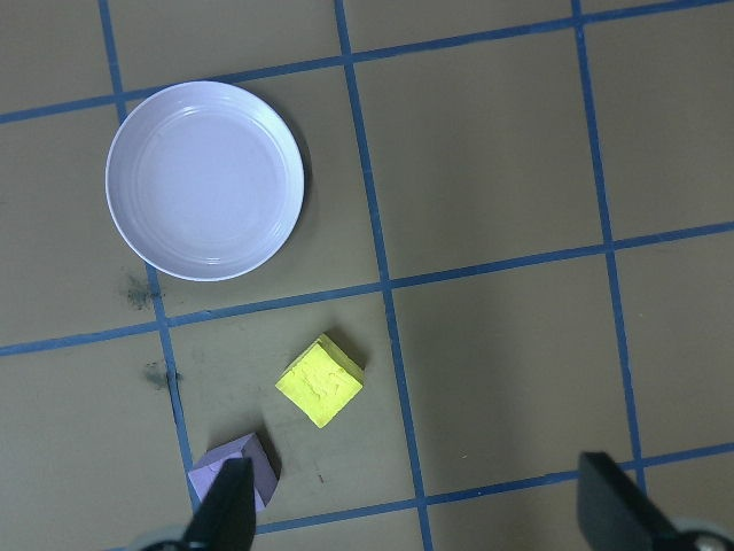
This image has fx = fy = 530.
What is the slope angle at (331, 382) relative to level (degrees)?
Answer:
3
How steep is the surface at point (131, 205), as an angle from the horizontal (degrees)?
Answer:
29
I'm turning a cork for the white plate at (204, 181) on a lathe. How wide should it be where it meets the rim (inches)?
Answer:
7
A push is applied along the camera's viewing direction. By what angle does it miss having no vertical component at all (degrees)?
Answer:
87
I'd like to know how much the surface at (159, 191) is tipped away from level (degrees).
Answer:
6
